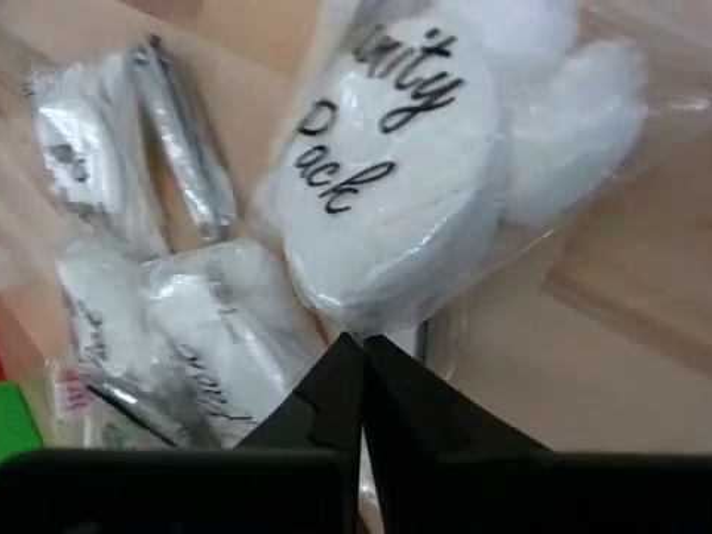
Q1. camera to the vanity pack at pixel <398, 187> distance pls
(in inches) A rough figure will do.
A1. Its depth is about 3 inches.

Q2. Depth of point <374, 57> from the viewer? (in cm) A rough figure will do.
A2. Close to 9 centimeters.

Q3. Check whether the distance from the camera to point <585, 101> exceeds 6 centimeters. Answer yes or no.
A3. yes

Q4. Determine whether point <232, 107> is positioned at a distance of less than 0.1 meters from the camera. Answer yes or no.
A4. no

